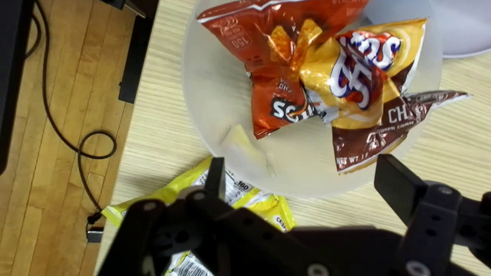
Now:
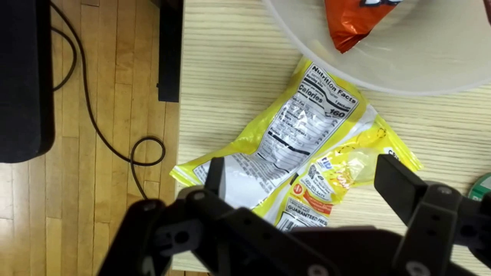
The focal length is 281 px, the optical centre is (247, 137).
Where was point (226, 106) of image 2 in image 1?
[163, 158]
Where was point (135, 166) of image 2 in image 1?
[82, 157]
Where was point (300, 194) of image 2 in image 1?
hidden
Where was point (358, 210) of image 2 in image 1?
hidden
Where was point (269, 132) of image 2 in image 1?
hidden
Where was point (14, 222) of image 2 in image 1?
out of view
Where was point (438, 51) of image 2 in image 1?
[326, 150]
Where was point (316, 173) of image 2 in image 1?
hidden
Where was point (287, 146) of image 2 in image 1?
hidden
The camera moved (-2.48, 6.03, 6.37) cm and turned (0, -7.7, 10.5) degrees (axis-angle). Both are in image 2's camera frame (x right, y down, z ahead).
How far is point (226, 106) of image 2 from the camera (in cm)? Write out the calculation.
Same point in image 1: (163, 158)
Lens distortion: small
With the camera's turn undone = (163, 158) rotated by (0, 7.7, -10.5) degrees = (208, 169)
Disparity in y = 169 − 106 = 63 px
Pixels from centre = 169 − 137 = 32 px
Depth = (focal length × move down − pixels from centre × move ahead) / disparity = (281 × 6.03 − 32 × 6.37) / 63 = (1694.43 − 203.84) / 63 = 1490.59 / 63 = 23.7 cm
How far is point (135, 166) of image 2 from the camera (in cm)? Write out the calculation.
Same point in image 1: (82, 157)
Lens distortion: small
With the camera's turn undone = (82, 157) rotated by (0, 7.7, -10.5) degrees = (135, 180)
Disparity in y = 180 − 166 = 14 px
Pixels from centre = 180 − 137 = 43 px
Depth = (focal length × move down − pixels from centre × move ahead) / disparity = (281 × 6.03 − 43 × 6.37) / 14 = (1694.43 − 273.91) / 14 = 1420.52 / 14 = 101.5 cm
